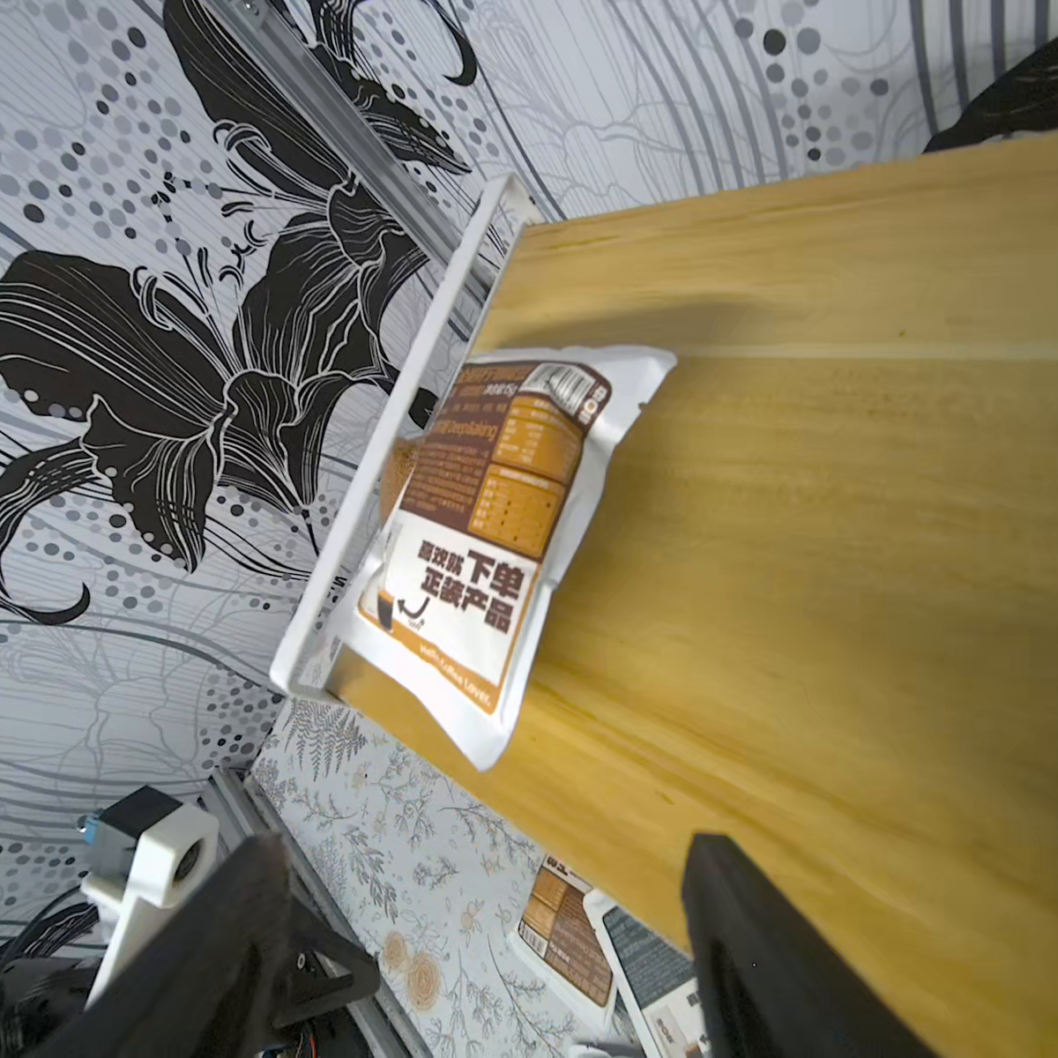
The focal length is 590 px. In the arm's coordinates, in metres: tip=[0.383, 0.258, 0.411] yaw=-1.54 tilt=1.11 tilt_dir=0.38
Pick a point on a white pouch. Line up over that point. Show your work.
White pouch: pixel (460, 570)
Spot straight below the gripper: (636, 881)
Offset right in the picture ≈ -0.032 m
Offset up in the picture ≈ 0.072 m
Picture right, in the arm's axes = (cos(yaw), sin(yaw)) = (cos(-1.54), sin(-1.54)) = (0.031, -1.000)
Picture up, in the arm's axes = (-sin(yaw), cos(yaw)) = (1.000, 0.031)
Move = offset right × picture right + offset up × picture up = -0.032 × (0.031, -1.000) + 0.072 × (1.000, 0.031) = (0.071, 0.034) m
Goal = tip + move = (0.383, 0.258) + (0.071, 0.034) = (0.454, 0.292) m
Length of the move = √(0.071² + 0.034²) = 0.079 m
Lined up before moving (within 0.02 m)? 0.079 ≥ 0.02, so no
